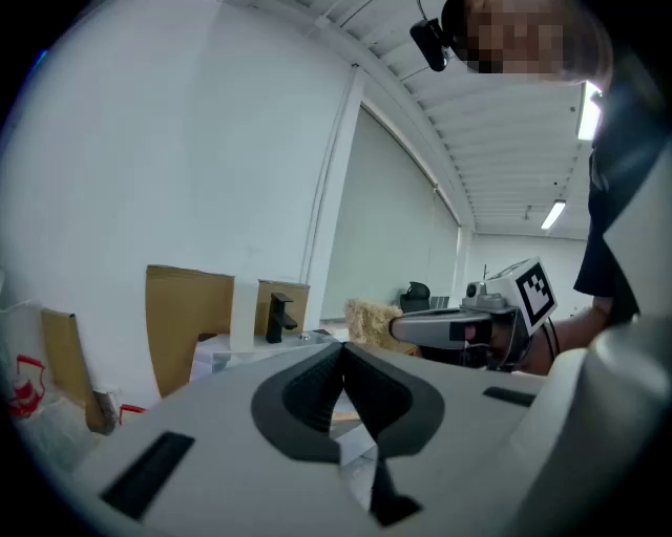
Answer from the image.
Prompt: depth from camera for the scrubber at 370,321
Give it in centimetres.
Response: About 16.0 centimetres

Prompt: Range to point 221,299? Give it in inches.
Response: About 18.6 inches

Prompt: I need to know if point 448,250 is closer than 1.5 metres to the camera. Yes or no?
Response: No

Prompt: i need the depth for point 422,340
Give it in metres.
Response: About 0.142 metres

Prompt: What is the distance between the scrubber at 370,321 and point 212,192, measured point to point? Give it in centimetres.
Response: About 64.2 centimetres

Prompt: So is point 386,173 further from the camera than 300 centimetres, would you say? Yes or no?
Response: No

